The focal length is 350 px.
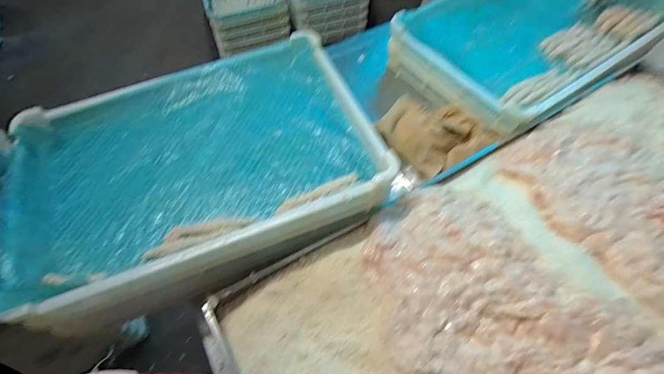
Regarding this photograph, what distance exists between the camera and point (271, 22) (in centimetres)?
187.2

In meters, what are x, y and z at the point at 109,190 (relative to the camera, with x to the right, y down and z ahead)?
(-0.390, 0.006, 0.589)

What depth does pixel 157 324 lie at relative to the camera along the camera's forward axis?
4.680 ft

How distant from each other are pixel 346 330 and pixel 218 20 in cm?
176.1

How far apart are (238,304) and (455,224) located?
0.369 metres

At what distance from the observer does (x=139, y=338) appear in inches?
51.99

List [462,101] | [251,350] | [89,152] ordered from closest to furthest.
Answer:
[251,350] < [89,152] < [462,101]

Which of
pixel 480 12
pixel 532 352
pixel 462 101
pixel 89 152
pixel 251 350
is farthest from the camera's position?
pixel 480 12

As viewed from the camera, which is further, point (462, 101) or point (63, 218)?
point (462, 101)

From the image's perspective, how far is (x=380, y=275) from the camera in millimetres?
541

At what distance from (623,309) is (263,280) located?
0.498 m

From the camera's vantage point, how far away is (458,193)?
0.611 m

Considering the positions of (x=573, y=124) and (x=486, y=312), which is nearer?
(x=486, y=312)

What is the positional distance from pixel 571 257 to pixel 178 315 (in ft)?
4.687

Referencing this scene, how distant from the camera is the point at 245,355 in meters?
0.504

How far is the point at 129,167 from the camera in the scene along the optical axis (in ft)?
2.007

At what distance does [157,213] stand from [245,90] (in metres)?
0.292

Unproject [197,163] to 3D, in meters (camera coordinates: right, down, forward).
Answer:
(-0.239, -0.042, 0.604)

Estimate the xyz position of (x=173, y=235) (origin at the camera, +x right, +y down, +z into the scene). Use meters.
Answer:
(-0.247, 0.076, 0.528)

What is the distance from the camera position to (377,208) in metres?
0.604

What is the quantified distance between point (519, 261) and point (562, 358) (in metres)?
0.126

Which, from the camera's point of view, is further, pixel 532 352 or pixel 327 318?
pixel 327 318

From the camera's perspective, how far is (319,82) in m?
0.691
